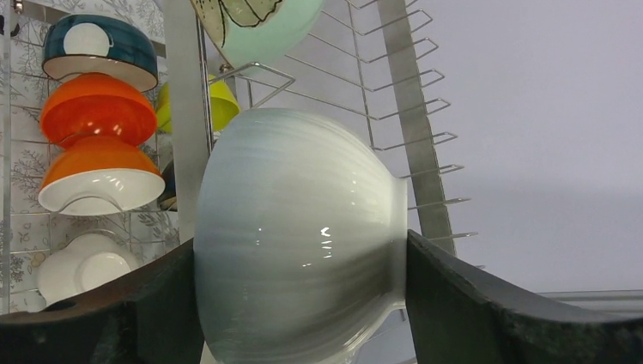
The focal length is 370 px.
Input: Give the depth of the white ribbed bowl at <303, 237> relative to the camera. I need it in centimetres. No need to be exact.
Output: About 12 cm.
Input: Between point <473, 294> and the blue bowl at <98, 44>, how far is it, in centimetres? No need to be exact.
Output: About 42 cm.
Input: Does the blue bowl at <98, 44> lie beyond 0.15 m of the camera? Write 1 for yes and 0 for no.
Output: 1
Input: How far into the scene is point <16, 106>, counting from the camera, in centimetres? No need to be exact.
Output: About 41 cm.
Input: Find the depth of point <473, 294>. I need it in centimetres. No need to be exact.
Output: About 8 cm.
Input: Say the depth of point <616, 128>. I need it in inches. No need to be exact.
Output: About 18 in.
